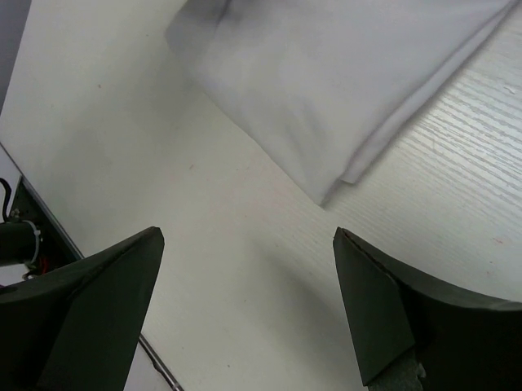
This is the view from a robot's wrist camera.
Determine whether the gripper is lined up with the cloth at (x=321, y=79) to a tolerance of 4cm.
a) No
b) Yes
a)
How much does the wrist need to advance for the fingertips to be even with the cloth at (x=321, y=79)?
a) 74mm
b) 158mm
b)
